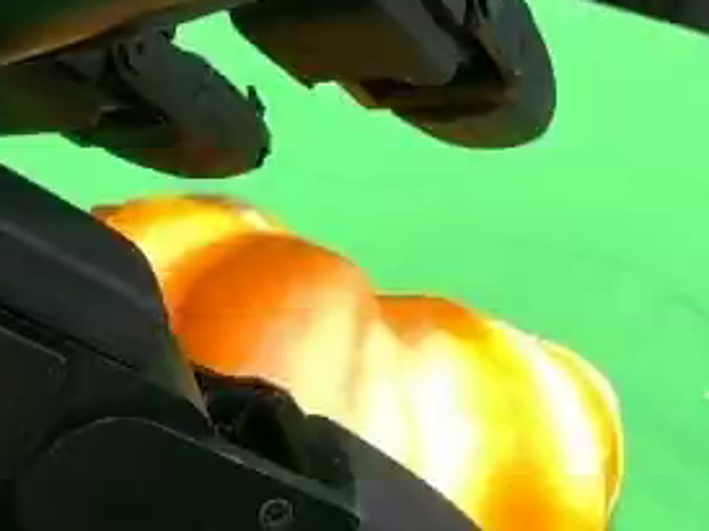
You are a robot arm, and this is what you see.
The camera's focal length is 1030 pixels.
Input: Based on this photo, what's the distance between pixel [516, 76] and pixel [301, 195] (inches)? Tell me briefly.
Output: Somewhere around 5.9 in.
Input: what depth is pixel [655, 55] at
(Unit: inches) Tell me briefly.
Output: 18.4 in, roughly.
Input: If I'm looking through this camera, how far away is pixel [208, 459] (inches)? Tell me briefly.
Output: About 3.4 in from the camera.
